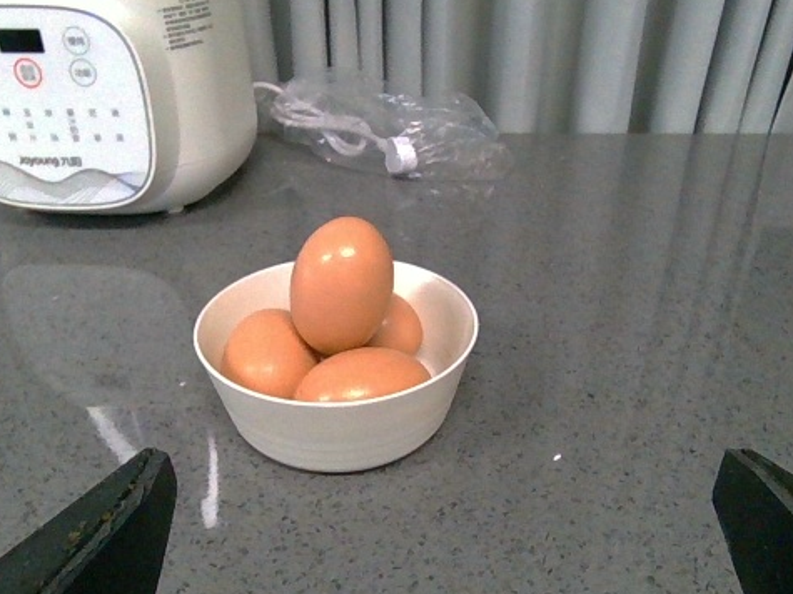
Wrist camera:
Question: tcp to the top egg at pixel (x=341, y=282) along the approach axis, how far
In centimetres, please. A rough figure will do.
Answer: 15

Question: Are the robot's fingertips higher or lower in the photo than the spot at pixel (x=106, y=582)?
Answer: higher

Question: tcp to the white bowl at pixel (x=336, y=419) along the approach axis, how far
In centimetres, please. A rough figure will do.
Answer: 11

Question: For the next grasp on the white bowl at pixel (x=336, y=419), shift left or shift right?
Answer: left

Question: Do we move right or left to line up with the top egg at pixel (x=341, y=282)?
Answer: left

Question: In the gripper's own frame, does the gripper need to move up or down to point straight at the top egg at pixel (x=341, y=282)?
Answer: down

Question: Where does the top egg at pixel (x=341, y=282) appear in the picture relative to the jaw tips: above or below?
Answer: above

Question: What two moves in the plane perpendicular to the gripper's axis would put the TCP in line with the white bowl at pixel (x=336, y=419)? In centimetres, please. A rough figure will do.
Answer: left 2 / down 8

